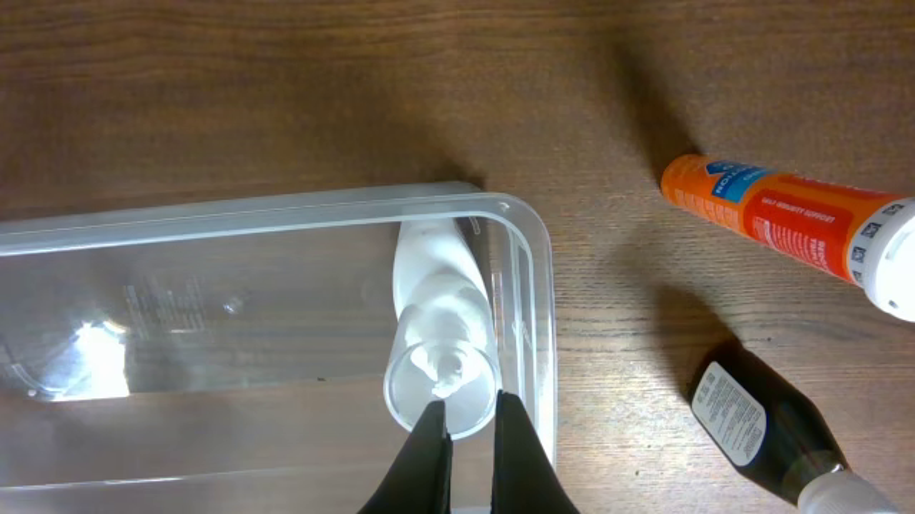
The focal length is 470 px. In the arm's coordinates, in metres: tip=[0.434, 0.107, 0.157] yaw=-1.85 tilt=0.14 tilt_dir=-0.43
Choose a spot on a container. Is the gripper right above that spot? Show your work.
Container: at (198, 313)
Going straight down, the gripper lands at: (448, 232)
Offset right in the picture ~ -0.144 m
Offset up in the picture ~ -0.050 m
Picture right, in the arm's axes = (cos(yaw), sin(yaw)) = (cos(-1.85), sin(-1.85)) = (-0.276, -0.961)
Picture up, in the arm's axes = (-sin(yaw), cos(yaw)) = (0.961, -0.276)
Move = offset right * picture right + offset up * picture up = -0.144 * (-0.276, -0.961) + (-0.050) * (0.961, -0.276) = (-0.008, 0.152) m
New position = tip + move = (0.434, 0.107) + (-0.008, 0.152) = (0.426, 0.259) m
Distance to move = sqrt((-0.008)**2 + 0.152**2) = 0.152 m
Lined up (within 0.02 m)? 0.152 >= 0.02, so no
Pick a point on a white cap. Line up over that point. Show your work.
White cap: at (839, 493)
Going straight down, the gripper lands at: (448, 232)
Offset right in the picture ~ 0.161 m
Offset up in the picture ~ -0.086 m
Picture right, in the arm's axes = (cos(yaw), sin(yaw)) = (cos(-1.85), sin(-1.85)) = (-0.276, -0.961)
Picture up, in the arm's axes = (-sin(yaw), cos(yaw)) = (0.961, -0.276)
Move = offset right * picture right + offset up * picture up = 0.161 * (-0.276, -0.961) + (-0.086) * (0.961, -0.276) = (-0.127, -0.131) m
New position = tip + move = (0.434, 0.107) + (-0.127, -0.131) = (0.307, -0.024) m
Distance to move = sqrt((-0.127)**2 + (-0.131)**2) = 0.182 m
Lined up already (within 0.02 m)? 0.182 >= 0.02, so no
